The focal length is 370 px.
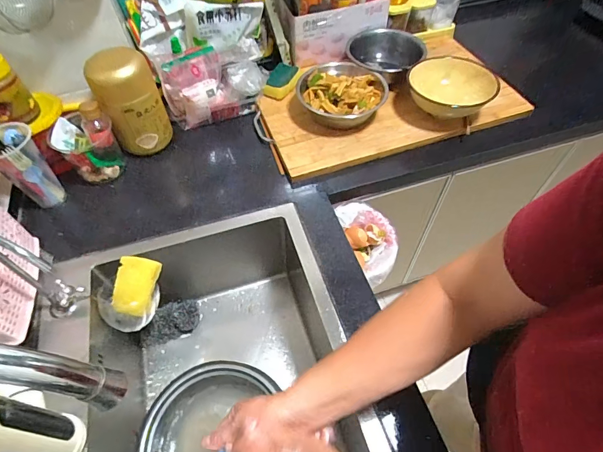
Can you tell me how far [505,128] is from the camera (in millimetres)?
784

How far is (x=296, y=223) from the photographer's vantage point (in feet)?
2.155

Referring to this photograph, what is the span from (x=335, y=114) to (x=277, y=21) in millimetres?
261

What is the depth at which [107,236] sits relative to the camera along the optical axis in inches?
31.32

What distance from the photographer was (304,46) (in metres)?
0.872

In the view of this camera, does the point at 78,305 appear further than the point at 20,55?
No

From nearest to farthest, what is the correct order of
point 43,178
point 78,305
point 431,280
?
1. point 431,280
2. point 78,305
3. point 43,178

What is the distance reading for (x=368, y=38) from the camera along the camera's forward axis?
873 millimetres

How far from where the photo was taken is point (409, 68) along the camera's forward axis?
0.778 metres

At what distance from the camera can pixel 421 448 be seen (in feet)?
1.526

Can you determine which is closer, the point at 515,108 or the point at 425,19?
the point at 515,108

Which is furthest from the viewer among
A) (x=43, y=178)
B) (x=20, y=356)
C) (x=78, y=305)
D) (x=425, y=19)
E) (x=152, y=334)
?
(x=425, y=19)

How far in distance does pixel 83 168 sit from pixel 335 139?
1.635ft

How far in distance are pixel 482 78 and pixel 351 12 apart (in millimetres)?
316

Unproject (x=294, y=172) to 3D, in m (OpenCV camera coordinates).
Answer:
(-0.014, -0.104, 0.715)

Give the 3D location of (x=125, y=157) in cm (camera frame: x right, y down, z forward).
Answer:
(-36.0, -14.0, 75.6)

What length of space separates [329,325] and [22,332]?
17.32 inches

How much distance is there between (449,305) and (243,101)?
62.9 centimetres

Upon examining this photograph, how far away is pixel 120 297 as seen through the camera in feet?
2.002

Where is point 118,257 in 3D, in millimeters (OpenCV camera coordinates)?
(-312, 54, 630)

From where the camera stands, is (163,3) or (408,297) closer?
(408,297)

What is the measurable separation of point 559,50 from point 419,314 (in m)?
1.041

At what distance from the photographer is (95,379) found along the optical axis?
250 millimetres
